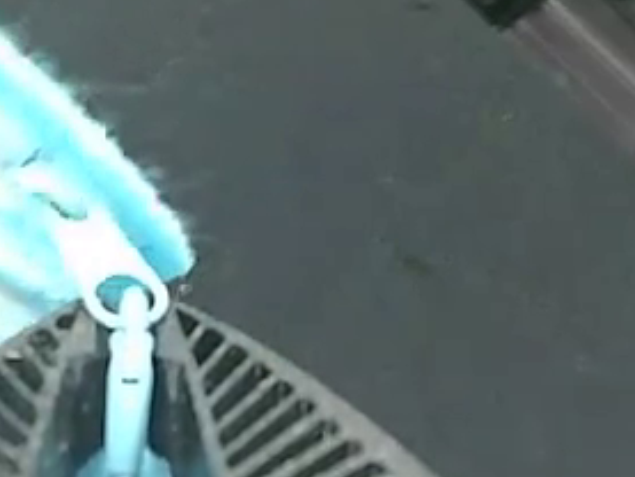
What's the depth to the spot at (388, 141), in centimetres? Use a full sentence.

From where the picture was taken, the spot at (388, 141) is about 42.3 cm away.

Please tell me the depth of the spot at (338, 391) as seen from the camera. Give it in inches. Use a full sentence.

The camera sees the spot at (338, 391) at a depth of 14.4 in.

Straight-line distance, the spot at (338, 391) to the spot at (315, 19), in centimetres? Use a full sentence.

The vector from the spot at (338, 391) to the spot at (315, 19) has a length of 16.0 cm.

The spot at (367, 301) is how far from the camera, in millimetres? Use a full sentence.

Seen from the camera, the spot at (367, 301) lies at a depth of 386 mm.

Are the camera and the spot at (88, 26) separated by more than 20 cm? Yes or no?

yes

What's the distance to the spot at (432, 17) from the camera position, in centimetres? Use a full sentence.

The spot at (432, 17) is at a depth of 46.4 cm.

